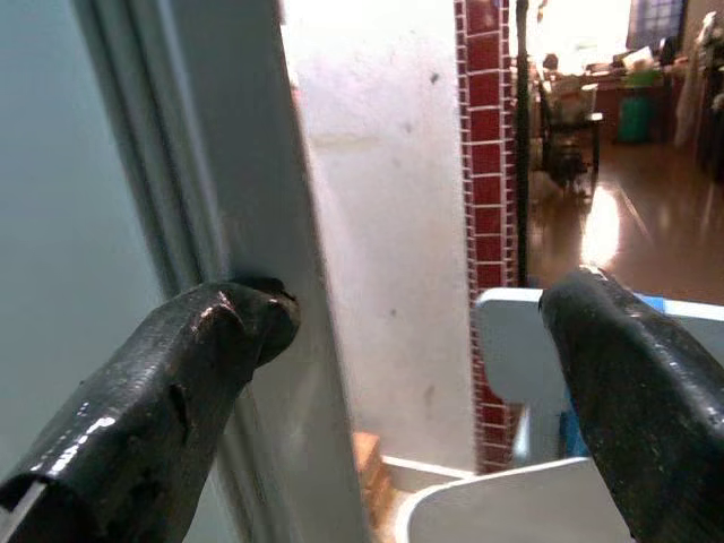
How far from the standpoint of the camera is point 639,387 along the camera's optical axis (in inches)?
2.62

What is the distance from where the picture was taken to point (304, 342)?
10.9 centimetres

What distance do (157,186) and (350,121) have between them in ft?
2.454

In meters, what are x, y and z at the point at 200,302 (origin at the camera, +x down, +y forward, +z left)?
(0.006, 0.075, 0.027)

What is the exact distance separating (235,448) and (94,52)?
0.272ft

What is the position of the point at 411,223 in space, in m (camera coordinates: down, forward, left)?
(-0.077, 0.822, -0.092)

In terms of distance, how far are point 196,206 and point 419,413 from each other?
0.948 meters

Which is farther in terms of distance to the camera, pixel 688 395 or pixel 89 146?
pixel 89 146

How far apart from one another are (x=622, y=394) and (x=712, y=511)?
0.018 metres

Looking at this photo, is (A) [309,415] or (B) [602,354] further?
(A) [309,415]

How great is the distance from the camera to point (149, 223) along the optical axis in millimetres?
87

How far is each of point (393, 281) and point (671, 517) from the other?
812 mm

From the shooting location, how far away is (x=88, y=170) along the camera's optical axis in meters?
0.086

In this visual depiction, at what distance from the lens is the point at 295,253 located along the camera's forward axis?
0.340 ft

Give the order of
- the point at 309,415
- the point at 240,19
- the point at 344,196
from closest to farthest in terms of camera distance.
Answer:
the point at 240,19 < the point at 309,415 < the point at 344,196

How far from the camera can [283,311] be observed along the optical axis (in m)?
0.091

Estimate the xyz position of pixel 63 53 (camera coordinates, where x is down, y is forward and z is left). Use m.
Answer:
(-0.036, 0.077, 0.051)

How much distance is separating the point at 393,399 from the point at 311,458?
0.882m

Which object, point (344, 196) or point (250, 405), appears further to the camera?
point (344, 196)

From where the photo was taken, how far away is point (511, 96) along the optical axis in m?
0.667

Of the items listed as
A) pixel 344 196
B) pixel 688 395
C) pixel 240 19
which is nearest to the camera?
pixel 688 395

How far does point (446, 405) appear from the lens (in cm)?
93.5

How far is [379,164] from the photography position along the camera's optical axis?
80.2cm
